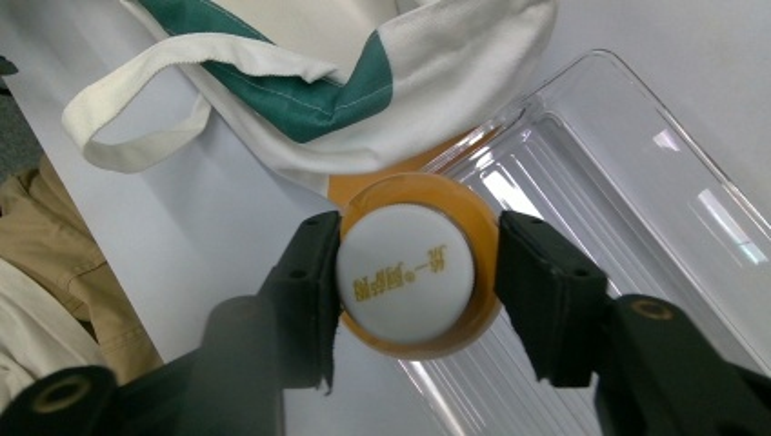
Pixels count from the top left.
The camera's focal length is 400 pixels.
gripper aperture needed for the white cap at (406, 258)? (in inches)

1.0 in

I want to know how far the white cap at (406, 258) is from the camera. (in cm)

7.2 cm

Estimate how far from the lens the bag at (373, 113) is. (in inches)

6.8 in

